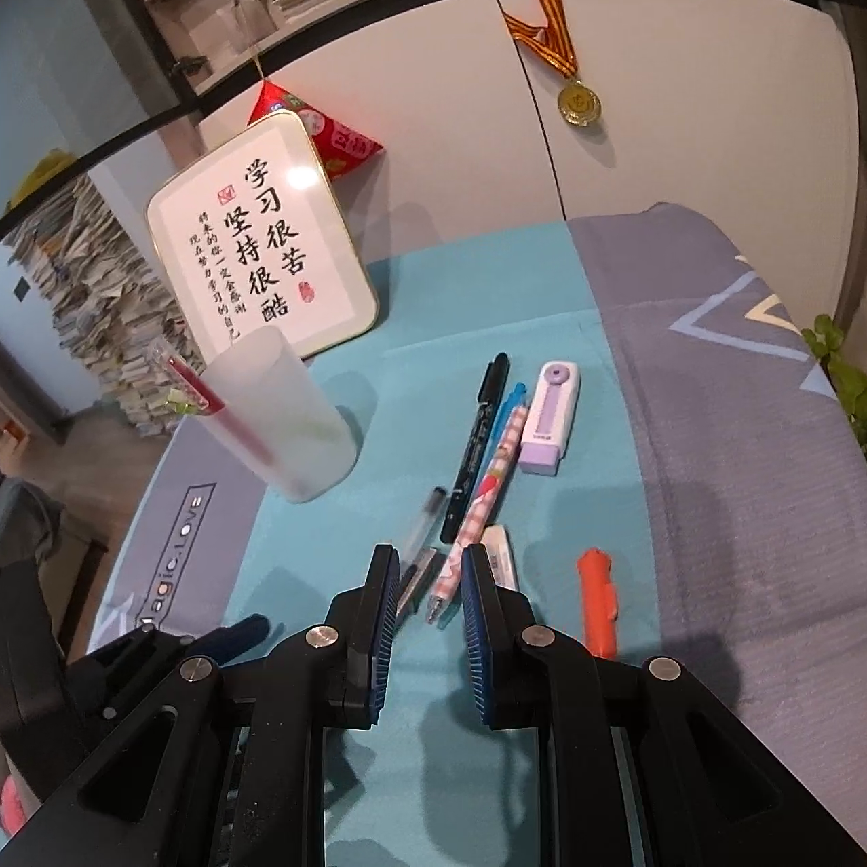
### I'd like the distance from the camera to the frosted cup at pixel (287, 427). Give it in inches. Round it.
9 in

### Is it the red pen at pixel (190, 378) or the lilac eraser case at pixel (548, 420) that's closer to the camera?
the red pen

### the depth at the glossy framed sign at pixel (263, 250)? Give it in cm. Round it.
34 cm

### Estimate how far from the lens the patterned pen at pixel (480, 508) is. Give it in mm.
207 mm

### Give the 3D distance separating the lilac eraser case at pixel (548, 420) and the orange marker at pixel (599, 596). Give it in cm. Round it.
10 cm

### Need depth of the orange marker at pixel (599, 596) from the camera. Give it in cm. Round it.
16 cm

